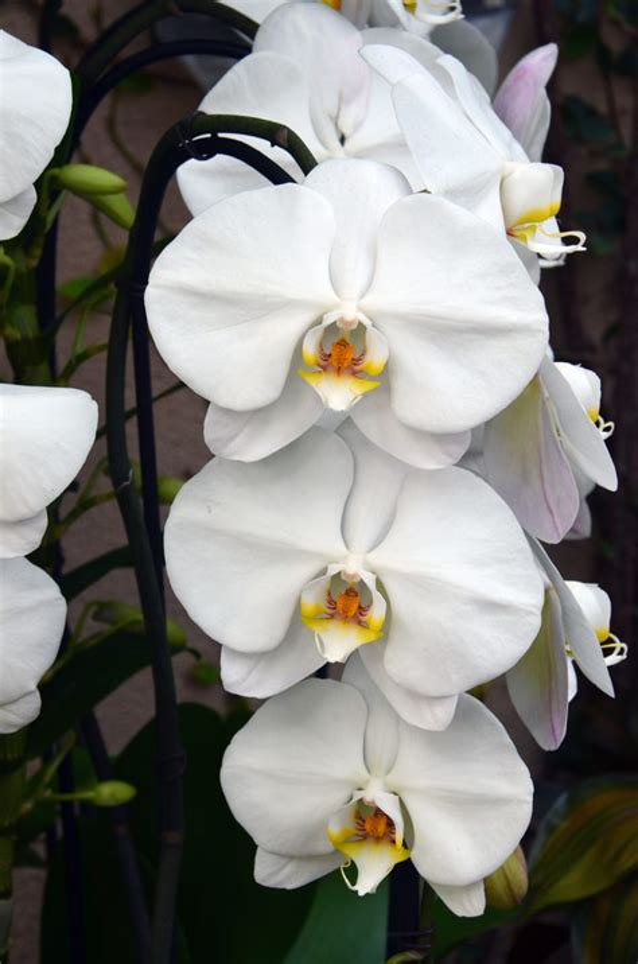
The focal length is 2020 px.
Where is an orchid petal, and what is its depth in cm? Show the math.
Pixel: (450, 321)
Endpoints: (426, 197), (477, 423)
Size in the image = sqrt((477 - 426)**2 + (423 - 197)**2) = 232 px
Actual size ~ 6.3 cm
Depth = focal length * actual size / size in the image = 2020 * 6.3 / 232 = 54.9 cm
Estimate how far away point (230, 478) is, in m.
0.57
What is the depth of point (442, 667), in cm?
55.5
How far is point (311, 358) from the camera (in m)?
0.56
